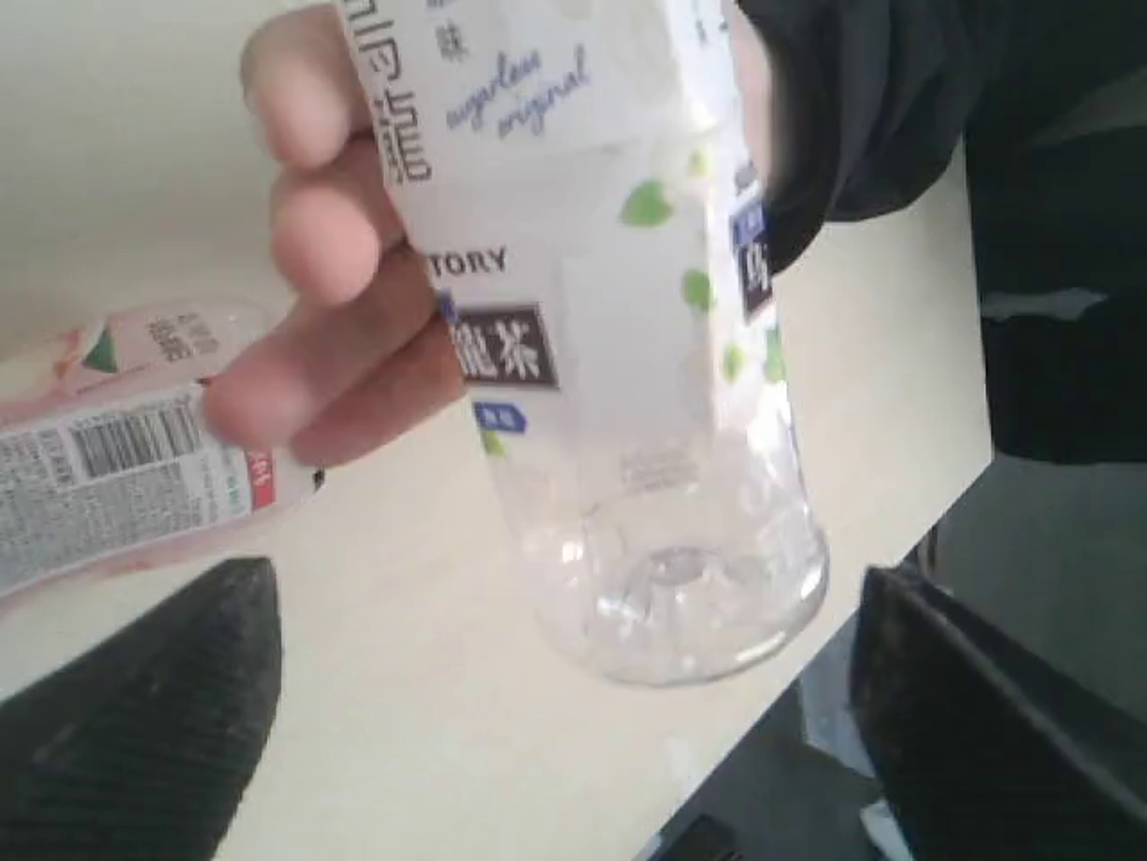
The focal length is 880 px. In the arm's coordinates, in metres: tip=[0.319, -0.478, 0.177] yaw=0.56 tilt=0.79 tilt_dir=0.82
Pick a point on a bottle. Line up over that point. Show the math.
Bottle: pixel (117, 479)
Where the gripper would land: (209, 460)
Gap right in the picture ≈ -0.019 m
Gap up in the picture ≈ -0.001 m
Picture right, in the arm's axes = (cos(yaw), sin(yaw)) = (cos(0.56), sin(0.56)) = (0.847, 0.531)
Picture up, in the arm's axes = (-sin(yaw), cos(yaw)) = (-0.531, 0.847)
Move = gap right · picture right + gap up · picture up = -0.019 · (0.847, 0.531) + (-0.001) · (-0.531, 0.847) = (-0.016, -0.011) m
Target = tip + move = (0.319, -0.478) + (-0.016, -0.011) = (0.303, -0.489) m
Distance to move = √((-0.016)² + (-0.011)²) = 0.019 m
Lined up before the move (within 0.02 m)? 0.019 < 0.02, so yes
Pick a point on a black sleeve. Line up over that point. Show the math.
Black sleeve: pixel (909, 61)
Where the gripper would land: (209, 460)
Gap right in the picture ≈ 0.234 m
Gap up in the picture ≈ 0.111 m
Picture right, in the arm's axes = (cos(yaw), sin(yaw)) = (cos(0.56), sin(0.56)) = (0.847, 0.531)
Picture up, in the arm's axes = (-sin(yaw), cos(yaw)) = (-0.531, 0.847)
Move = gap right · picture right + gap up · picture up = 0.234 · (0.847, 0.531) + 0.111 · (-0.531, 0.847) = (0.139, 0.218) m
Target = tip + move = (0.319, -0.478) + (0.139, 0.218) = (0.458, -0.260) m
Distance to move = √(0.139² + 0.218²) = 0.259 m
Lined up before the move (within 0.02 m)? 0.259 ≥ 0.02, so no
